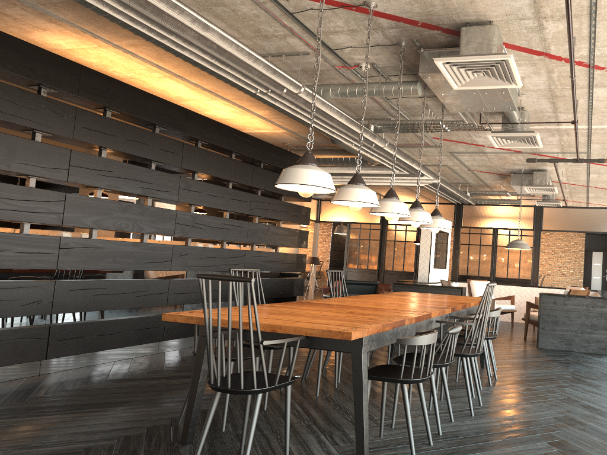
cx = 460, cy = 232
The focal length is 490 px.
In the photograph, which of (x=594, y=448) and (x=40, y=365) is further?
(x=40, y=365)

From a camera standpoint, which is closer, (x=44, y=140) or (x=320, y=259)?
(x=44, y=140)

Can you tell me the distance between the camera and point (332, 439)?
10.3ft

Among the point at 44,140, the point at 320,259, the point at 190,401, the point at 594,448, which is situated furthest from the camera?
the point at 320,259

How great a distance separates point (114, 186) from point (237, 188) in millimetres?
3474

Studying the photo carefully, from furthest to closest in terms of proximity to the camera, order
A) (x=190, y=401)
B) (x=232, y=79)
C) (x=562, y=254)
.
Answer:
(x=562, y=254)
(x=232, y=79)
(x=190, y=401)

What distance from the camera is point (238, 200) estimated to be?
6468mm

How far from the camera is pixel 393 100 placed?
5.95m

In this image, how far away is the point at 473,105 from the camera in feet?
17.1

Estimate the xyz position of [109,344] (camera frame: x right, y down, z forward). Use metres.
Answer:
(-3.40, 1.09, 4.79)

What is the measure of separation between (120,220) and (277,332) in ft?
11.1

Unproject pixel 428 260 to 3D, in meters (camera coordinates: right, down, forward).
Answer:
(-0.58, 0.53, 9.19)

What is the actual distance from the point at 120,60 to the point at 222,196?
1.79m

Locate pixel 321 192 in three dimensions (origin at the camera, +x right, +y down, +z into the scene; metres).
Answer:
(-0.89, -0.25, 3.16)

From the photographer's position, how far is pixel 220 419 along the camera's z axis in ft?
11.1

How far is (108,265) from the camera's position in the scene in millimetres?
4741

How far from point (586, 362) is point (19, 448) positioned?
554cm

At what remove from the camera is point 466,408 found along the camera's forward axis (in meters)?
4.01

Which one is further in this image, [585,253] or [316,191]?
[585,253]

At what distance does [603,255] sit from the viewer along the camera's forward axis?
18.3m

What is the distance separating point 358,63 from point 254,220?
10.6 ft

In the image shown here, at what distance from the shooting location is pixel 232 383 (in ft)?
8.42

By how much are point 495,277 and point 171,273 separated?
856cm
